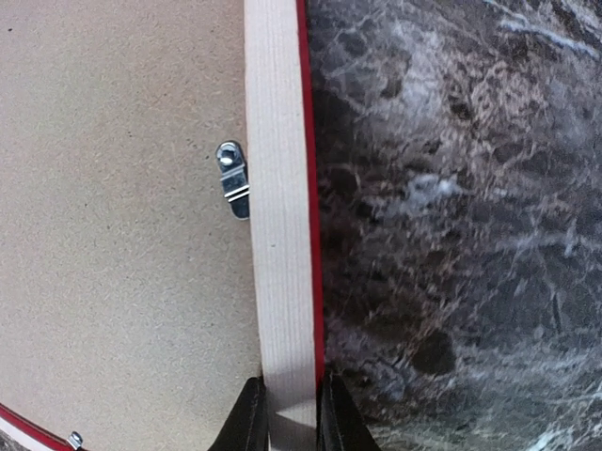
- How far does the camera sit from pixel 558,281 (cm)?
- approximately 8.5 centimeters
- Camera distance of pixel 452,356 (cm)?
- approximately 9.4 centimeters
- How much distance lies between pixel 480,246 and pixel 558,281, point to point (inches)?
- approximately 1.4 inches
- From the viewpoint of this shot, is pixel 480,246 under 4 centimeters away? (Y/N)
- N
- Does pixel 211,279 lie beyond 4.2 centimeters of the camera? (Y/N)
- Y
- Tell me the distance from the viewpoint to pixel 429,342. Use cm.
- approximately 9.5 centimeters
